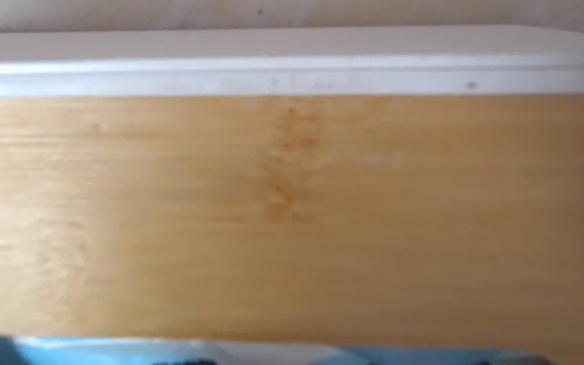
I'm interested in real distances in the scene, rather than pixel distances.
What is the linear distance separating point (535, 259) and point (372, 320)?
0.026 metres

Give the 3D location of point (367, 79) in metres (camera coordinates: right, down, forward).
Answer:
(0.010, -0.014, 0.075)

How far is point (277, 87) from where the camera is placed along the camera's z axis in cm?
7.3

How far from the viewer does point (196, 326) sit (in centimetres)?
8.4

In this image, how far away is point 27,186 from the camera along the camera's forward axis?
2.81 inches

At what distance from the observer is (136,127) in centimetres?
7.1

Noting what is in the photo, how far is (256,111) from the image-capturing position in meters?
0.073

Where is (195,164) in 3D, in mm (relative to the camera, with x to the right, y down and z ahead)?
(-15, -3, 75)

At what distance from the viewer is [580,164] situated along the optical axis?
0.271 feet

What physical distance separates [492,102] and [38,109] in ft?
0.220

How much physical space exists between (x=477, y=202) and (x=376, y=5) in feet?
0.222

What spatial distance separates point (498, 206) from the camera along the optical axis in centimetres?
8.4

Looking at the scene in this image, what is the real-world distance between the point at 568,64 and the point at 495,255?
0.028 m

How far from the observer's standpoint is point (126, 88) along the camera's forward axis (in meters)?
0.069

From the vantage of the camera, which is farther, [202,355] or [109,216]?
[202,355]

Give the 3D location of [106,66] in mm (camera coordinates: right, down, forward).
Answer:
(-28, -16, 68)

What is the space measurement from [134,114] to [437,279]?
0.176 ft

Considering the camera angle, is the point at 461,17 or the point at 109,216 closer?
the point at 109,216

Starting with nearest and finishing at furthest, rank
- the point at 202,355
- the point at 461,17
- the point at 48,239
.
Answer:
the point at 48,239, the point at 202,355, the point at 461,17

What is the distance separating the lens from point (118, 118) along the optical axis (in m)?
0.070

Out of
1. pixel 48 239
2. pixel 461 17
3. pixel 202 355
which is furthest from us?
pixel 461 17

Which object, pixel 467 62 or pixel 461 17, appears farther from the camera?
pixel 461 17
